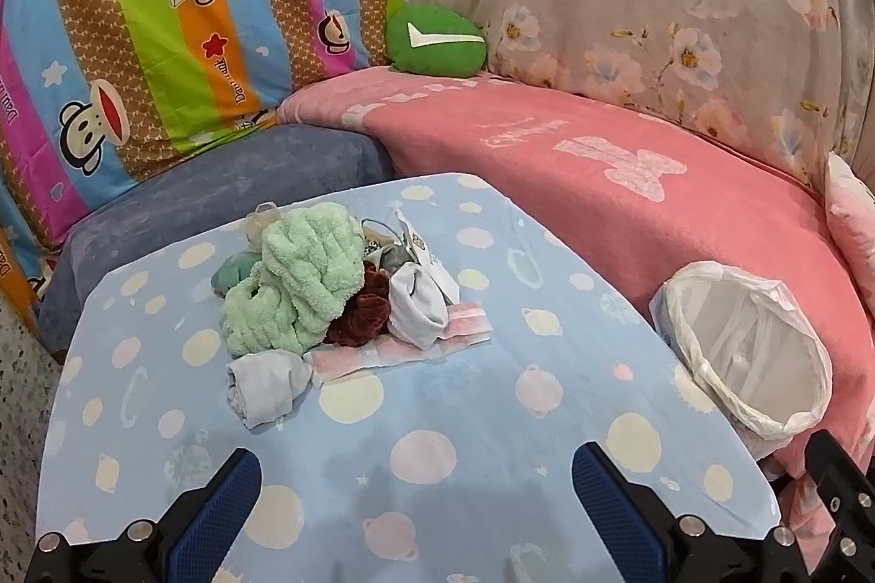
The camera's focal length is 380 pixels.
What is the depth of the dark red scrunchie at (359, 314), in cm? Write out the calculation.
Actual size ~ 7.1 cm
Opposite edges: (348, 346), (388, 274)
Size in pixels = sqrt((388 - 348)**2 + (346 - 274)**2) = 82 px
Depth = focal length * actual size / size in pixels = 380 * 7.1 / 82 = 32.9 cm
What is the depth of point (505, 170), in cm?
58.0
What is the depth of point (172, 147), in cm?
75.3
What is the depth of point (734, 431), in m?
0.256
